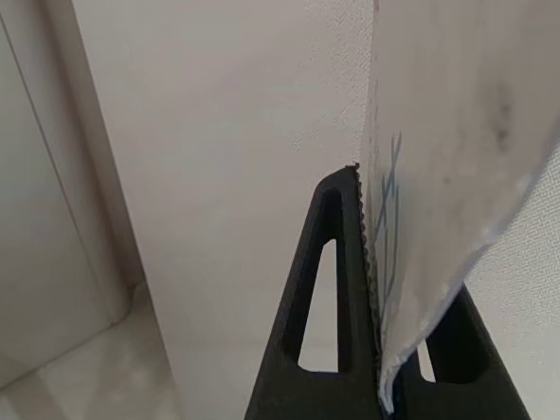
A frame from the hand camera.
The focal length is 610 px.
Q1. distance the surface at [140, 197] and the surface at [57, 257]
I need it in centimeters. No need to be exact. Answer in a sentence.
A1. The distance of the surface at [140, 197] from the surface at [57, 257] is about 50cm.

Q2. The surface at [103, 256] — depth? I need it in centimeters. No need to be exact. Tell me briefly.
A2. The camera is separated from the surface at [103, 256] by 107cm.

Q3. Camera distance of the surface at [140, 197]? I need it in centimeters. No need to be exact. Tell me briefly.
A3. The camera depth at the surface at [140, 197] is 56cm.

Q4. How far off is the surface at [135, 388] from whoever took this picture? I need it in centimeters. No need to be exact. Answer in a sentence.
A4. The distance from the camera to the surface at [135, 388] is 107cm.

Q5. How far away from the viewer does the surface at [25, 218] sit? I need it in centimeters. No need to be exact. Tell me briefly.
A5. From the lens, the surface at [25, 218] is about 92cm away.

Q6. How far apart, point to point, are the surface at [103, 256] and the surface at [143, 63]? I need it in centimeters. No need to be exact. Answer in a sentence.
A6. Going straight from the surface at [103, 256] to the surface at [143, 63] covers 70cm.

